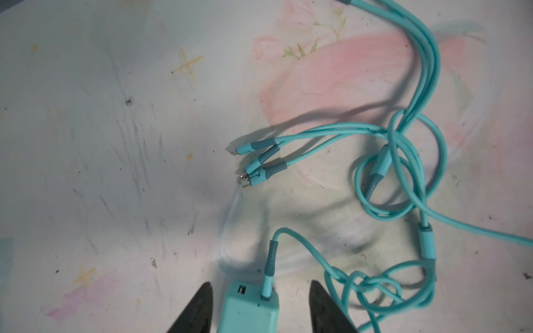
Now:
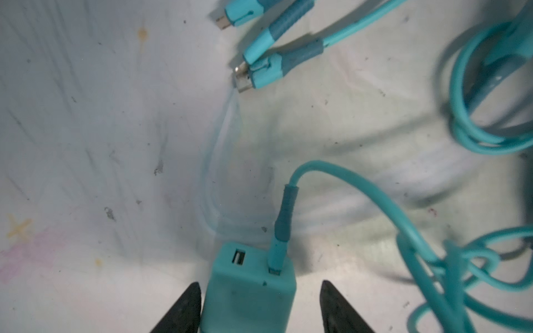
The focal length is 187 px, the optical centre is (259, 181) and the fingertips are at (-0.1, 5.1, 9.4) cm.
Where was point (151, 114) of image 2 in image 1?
[190, 198]
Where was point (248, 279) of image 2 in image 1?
[248, 303]
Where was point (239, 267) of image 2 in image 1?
[242, 295]
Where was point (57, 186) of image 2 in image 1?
[120, 244]
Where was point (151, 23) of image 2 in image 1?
[195, 151]
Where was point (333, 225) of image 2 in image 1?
[303, 266]
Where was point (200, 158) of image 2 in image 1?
[218, 224]
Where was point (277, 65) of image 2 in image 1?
[263, 174]
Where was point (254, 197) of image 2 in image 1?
[252, 248]
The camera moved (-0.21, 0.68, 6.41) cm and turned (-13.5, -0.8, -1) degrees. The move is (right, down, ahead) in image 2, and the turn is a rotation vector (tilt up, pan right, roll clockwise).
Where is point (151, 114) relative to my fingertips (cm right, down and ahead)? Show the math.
Match in image 1: (190, 198)
Lens distortion: small
With the camera's turn undone = (190, 198) rotated by (13.5, 0.8, 1) degrees = (193, 153)
Shift in x = 193 - 151 = 42 px
Pixels from centre = 193 - 259 = -66 px
Depth = (focal length · move right - pixels from centre · move ahead) / shift = (187 · (-0.21) - (-66) · 6.41) / 42 = (-39.27 - (-423.06)) / 42 = 383.79 / 42 = 9.1 cm
Right of the camera ≈ -5.3 cm
Down from the camera ≈ -3.1 cm
Offset = (right, down, depth) - fingertips = (-5.3, -3.1, 9.1) - (-0.1, 5.1, 9.4) = (-5.2, -8.2, -0.3) cm
Between the fingers? no
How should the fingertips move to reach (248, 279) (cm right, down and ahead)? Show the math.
Match in image 1: (248, 303)
Lens distortion: small, but non-square pixels can throw off triangulation
Depth ≈ 8.1 cm
Right of the camera ≈ -0.5 cm
Down from the camera ≈ 3.9 cm
Offset = (right, down, depth) - fingertips = (-0.5, 3.9, 8.1) - (-0.1, 5.1, 9.4) = (-0.4, -1.2, -1.3) cm
Between the fingers? maybe
